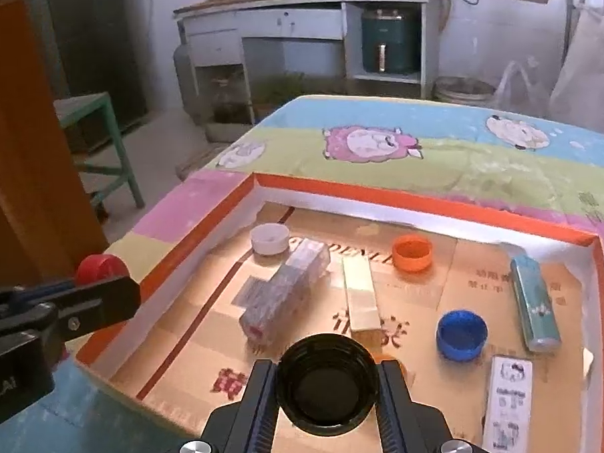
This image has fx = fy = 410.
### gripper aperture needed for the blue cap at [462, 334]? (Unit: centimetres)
3.1 centimetres.

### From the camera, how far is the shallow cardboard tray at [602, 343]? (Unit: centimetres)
20.6 centimetres.

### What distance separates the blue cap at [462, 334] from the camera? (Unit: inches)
9.2 inches.

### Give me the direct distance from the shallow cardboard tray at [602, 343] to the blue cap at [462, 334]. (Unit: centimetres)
9.0 centimetres.

